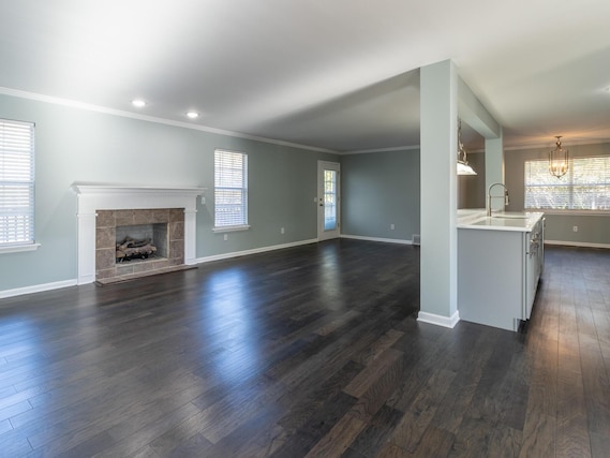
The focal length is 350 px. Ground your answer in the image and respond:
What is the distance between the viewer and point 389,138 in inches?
289

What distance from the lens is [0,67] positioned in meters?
3.17

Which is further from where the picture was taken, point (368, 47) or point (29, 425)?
point (368, 47)

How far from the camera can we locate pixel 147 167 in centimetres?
525

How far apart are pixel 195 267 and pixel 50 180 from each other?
2313 millimetres

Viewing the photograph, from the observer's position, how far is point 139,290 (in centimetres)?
430

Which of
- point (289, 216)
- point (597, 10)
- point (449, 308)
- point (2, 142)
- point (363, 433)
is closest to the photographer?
point (363, 433)

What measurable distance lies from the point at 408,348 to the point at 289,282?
223 cm

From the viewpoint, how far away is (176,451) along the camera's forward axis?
5.17ft

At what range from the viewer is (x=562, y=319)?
341 centimetres

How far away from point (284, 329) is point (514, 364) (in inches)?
67.6

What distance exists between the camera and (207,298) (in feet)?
13.0

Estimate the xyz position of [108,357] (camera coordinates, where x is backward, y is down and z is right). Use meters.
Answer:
(-2.48, 0.93, -1.42)

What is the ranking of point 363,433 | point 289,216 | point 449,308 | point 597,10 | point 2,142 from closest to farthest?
point 363,433 < point 597,10 < point 449,308 < point 2,142 < point 289,216

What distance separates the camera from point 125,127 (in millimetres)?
4946

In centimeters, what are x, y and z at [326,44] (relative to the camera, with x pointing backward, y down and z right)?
(-281, -147, 17)

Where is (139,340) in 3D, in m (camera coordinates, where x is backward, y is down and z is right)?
(-2.79, 0.90, -1.34)

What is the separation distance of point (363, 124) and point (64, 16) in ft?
14.5

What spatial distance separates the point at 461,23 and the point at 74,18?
266cm

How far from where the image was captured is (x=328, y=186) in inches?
363

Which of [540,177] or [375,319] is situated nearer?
[375,319]

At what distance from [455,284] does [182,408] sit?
99.6 inches

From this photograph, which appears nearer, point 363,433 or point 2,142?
point 363,433
